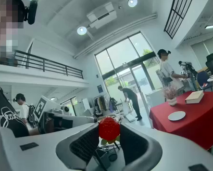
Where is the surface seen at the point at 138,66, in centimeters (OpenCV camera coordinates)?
(184.6, -112.5, 395.8)

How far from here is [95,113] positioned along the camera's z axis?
395.3cm

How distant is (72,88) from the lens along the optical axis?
13.807 feet

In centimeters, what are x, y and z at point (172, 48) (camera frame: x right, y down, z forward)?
(359.4, -203.9, 285.6)

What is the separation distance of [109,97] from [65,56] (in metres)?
3.601

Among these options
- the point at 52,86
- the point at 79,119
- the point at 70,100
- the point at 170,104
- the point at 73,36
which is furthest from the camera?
the point at 70,100

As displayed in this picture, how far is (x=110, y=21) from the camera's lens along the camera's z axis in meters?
3.630

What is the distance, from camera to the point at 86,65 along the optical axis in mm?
4889

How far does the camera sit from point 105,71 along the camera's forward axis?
458.3cm

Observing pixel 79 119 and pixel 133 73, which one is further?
pixel 133 73

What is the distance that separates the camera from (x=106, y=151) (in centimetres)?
123.9

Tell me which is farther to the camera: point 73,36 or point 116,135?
point 73,36

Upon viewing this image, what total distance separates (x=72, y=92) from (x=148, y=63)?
5397 mm

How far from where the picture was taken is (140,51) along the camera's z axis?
3907 mm

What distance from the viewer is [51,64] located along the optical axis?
2.906m

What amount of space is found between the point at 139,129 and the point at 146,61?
15.180ft

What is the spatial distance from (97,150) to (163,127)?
120.5 centimetres
